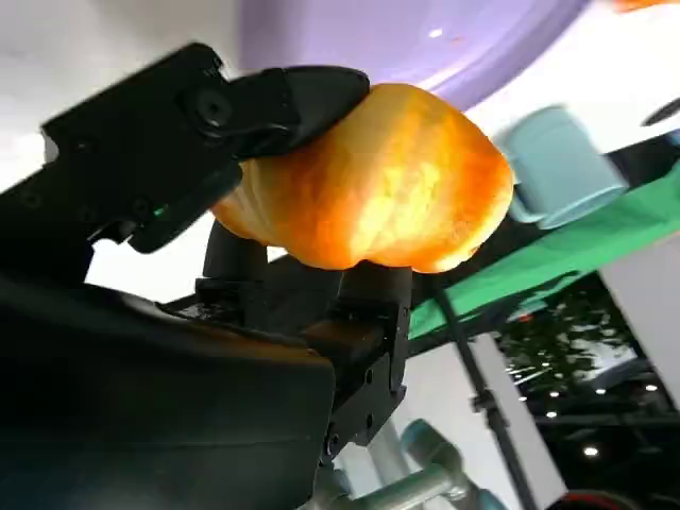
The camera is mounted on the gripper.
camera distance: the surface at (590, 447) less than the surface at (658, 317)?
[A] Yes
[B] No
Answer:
B
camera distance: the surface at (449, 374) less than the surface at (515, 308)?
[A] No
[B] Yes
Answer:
A
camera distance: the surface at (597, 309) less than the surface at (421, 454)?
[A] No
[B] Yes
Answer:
A
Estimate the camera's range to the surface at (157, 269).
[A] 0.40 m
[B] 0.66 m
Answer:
A
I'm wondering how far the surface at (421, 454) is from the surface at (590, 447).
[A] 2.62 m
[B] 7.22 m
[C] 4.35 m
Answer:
C
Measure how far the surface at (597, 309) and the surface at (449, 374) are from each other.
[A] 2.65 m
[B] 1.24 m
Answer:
A
